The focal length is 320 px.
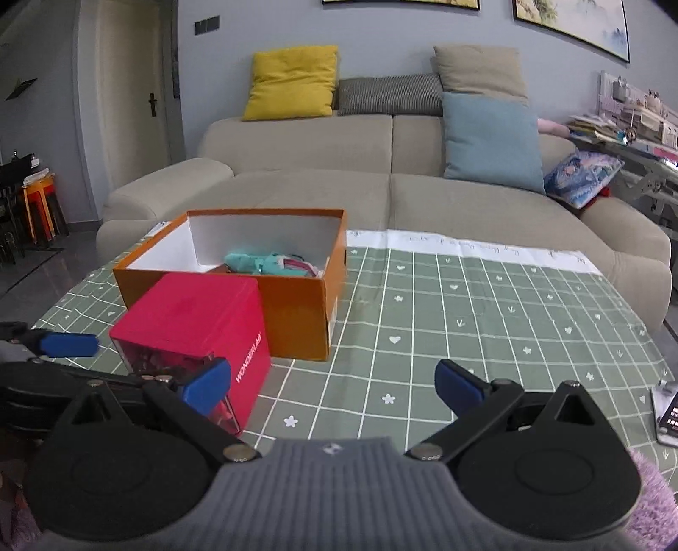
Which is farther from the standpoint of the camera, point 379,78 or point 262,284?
point 379,78

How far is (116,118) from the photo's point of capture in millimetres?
1881

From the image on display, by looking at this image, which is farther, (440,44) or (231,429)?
(440,44)

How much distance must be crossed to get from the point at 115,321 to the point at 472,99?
1383 millimetres

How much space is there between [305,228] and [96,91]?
2.485 meters

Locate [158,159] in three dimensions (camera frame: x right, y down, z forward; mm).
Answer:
(-1684, -1213, 2531)

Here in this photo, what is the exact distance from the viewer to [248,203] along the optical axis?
2.901 feet

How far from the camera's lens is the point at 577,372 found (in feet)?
1.025

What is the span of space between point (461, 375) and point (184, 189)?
1.182m

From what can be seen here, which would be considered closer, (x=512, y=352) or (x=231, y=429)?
(x=231, y=429)

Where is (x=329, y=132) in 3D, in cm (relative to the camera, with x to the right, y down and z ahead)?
(-2.2, -65.6, 124.4)

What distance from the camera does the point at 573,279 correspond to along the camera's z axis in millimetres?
505

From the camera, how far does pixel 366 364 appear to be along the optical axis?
35.6 cm

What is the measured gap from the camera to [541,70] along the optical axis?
101.7 centimetres

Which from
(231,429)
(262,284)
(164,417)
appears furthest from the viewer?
(262,284)

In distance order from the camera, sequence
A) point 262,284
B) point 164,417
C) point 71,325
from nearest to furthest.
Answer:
point 164,417
point 262,284
point 71,325

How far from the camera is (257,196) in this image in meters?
0.947

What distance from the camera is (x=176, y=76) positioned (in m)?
2.160

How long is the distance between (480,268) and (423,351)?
263mm

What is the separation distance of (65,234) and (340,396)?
9.623 ft

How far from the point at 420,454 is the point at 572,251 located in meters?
0.820

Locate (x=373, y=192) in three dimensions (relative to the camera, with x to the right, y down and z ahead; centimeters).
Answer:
(12.1, -28.8, 94.7)

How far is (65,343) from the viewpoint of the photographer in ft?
0.511
